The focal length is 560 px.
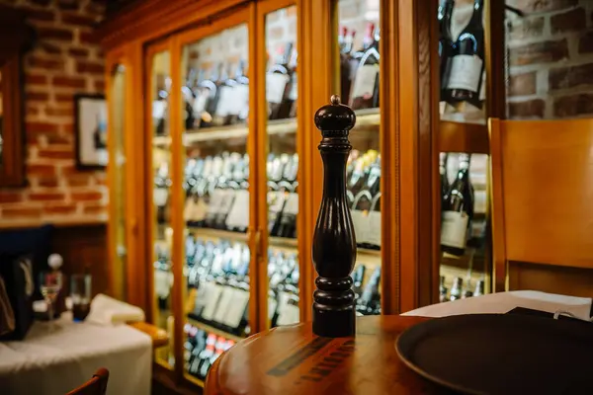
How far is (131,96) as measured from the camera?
3.19 m

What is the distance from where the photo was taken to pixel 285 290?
2.41 meters

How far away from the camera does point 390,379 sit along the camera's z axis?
2.62 ft

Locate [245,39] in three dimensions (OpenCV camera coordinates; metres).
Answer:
(-0.23, -0.72, 2.54)

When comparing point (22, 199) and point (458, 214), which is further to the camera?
point (22, 199)

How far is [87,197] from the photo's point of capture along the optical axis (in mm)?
3695

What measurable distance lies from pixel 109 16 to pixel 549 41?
2540 mm

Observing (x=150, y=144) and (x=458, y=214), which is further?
(x=150, y=144)

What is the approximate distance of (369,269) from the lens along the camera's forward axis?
2.00 meters

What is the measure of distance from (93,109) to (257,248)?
196 cm

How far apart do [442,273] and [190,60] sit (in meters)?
1.74

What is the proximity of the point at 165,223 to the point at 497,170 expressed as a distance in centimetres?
204

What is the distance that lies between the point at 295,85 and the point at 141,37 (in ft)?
3.82

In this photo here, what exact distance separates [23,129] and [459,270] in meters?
2.79

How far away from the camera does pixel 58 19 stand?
3582 millimetres

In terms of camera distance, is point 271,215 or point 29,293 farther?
point 271,215

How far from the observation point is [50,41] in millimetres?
3561

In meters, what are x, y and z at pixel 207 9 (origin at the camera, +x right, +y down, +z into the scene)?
(-0.41, -0.86, 2.56)

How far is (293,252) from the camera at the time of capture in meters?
2.30

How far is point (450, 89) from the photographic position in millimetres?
1945

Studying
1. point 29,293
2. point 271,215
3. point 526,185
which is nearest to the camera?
point 526,185

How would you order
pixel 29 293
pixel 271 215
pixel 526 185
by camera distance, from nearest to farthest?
pixel 526 185 → pixel 29 293 → pixel 271 215

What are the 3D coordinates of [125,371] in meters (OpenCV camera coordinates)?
(-0.61, 0.62, 1.97)
